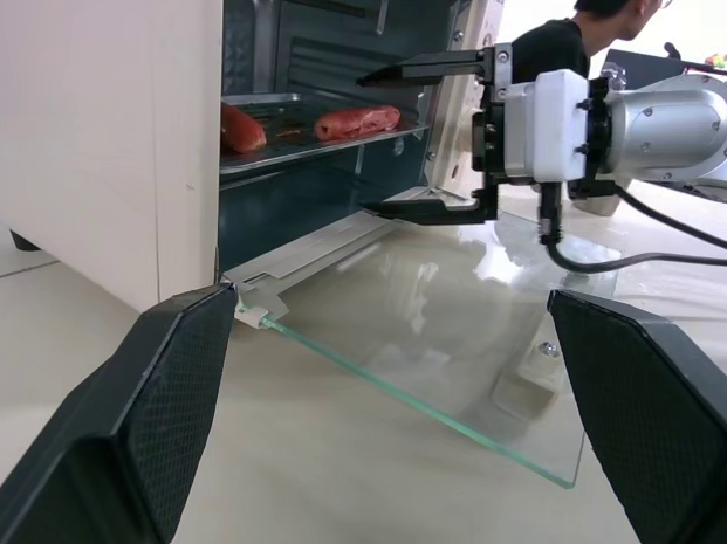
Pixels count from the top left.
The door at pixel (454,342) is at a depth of 0.275 metres.
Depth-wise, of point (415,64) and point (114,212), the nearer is point (114,212).
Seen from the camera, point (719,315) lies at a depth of 0.354 metres.
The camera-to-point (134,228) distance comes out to 0.213 metres.
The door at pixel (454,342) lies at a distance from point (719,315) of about 0.236 metres.
